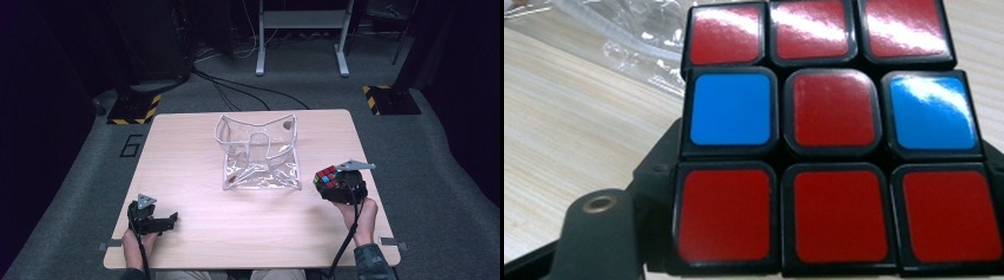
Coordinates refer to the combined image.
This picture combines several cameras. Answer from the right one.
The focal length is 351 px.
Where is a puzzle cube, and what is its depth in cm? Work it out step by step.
Position in the image: (834, 135)
Edges: (682, 135), (980, 132)
Size in the image = √((980 − 682)² + (135 − 132)²) = 298 px
True size ≈ 6.4 cm
Depth = focal length × true size / size in the image = 351 × 6.4 / 298 = 7.5 cm
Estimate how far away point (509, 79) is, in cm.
25.8
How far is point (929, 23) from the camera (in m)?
0.08
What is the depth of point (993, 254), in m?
0.06
